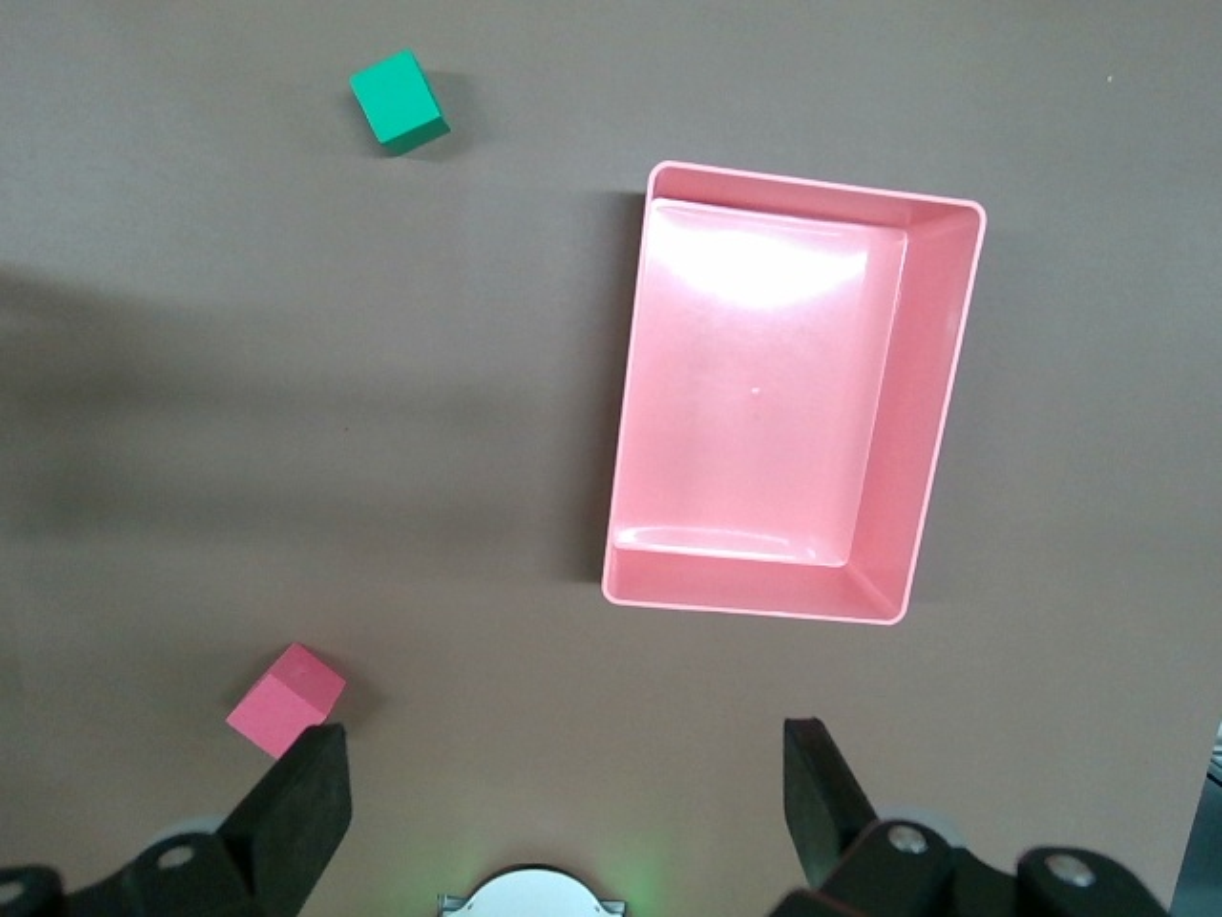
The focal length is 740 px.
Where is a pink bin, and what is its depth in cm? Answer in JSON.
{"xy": [799, 316], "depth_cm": 62.1}
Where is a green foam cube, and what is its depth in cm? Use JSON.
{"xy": [392, 90], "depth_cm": 52.0}
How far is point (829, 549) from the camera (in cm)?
67.1
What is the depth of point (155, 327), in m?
0.595
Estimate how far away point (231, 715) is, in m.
0.612
